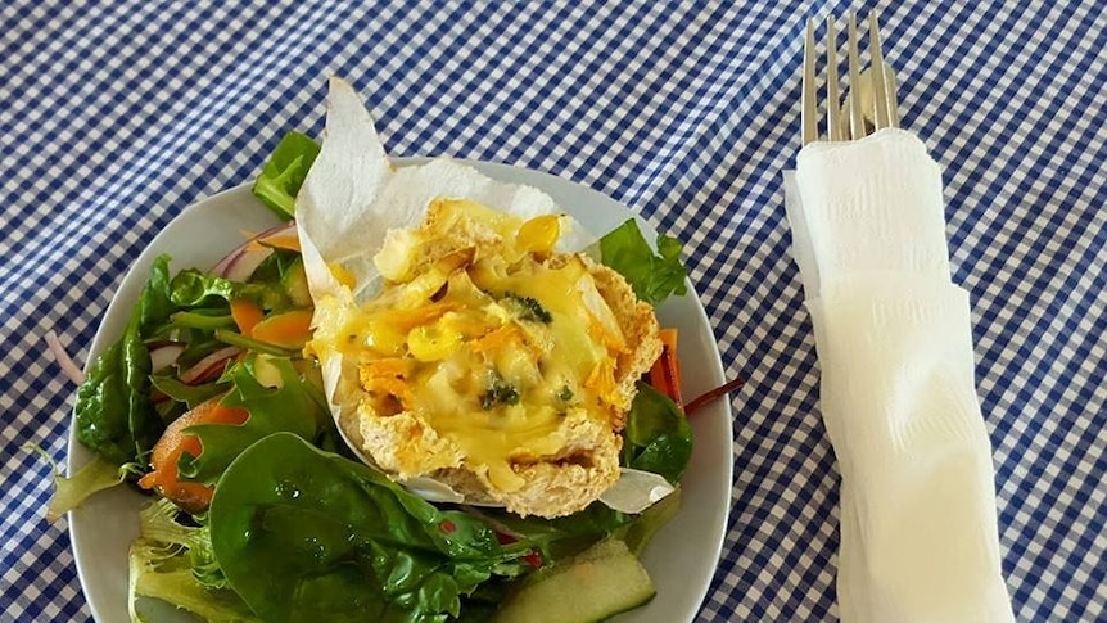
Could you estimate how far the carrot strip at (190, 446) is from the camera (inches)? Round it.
20 inches
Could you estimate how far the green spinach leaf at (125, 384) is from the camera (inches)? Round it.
21 inches
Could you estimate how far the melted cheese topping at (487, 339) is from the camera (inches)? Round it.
20 inches
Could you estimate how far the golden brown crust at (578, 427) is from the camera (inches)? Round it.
19 inches
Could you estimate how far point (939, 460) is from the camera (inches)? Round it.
21 inches
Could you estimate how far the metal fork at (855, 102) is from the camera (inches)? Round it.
24 inches
